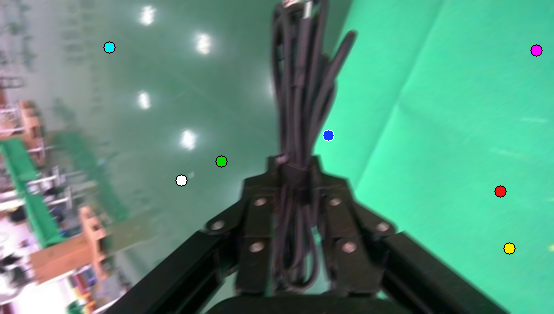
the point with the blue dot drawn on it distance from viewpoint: 0.451 meters
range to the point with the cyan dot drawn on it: 0.846 meters
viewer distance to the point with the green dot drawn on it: 0.639 meters
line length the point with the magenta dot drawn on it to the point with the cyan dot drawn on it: 0.977 meters
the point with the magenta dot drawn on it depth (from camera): 0.283 meters
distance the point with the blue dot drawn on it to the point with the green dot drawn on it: 0.283 meters
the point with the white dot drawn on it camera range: 0.772 meters
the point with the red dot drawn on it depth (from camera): 0.331 meters
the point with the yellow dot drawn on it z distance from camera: 0.338 meters
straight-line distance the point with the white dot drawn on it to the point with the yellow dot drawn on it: 0.693 meters
